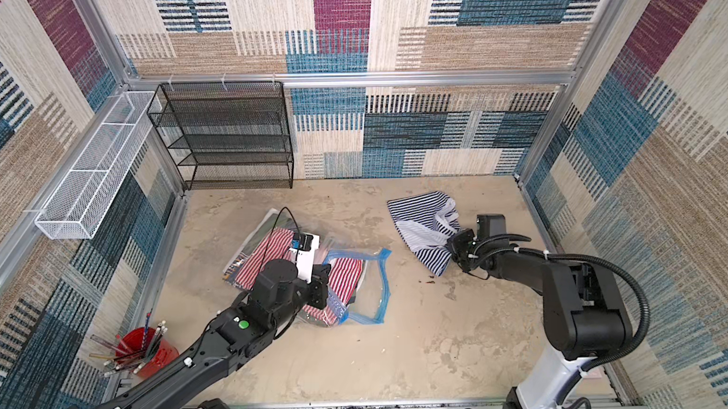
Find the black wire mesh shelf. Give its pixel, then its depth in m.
(212, 130), 1.102 m
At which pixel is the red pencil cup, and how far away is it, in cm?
(144, 351), 80.1 cm
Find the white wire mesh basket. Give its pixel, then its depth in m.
(77, 207), 0.717 m
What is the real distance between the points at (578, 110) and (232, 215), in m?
1.058
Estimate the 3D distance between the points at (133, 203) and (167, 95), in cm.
31.1
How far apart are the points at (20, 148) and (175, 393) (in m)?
0.529
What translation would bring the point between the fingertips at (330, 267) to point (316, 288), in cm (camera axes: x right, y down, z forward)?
-2.5, 2.6, -9.9
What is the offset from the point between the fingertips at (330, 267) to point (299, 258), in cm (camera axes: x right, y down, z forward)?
-5.5, -3.3, -11.2
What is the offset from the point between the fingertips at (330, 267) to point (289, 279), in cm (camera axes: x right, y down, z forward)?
-6.2, -0.9, -20.1
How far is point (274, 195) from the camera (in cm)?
119.7
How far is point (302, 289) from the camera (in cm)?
66.5
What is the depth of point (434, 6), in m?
0.835
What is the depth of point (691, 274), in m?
0.674
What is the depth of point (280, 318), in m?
0.610
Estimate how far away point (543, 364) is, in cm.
59.7
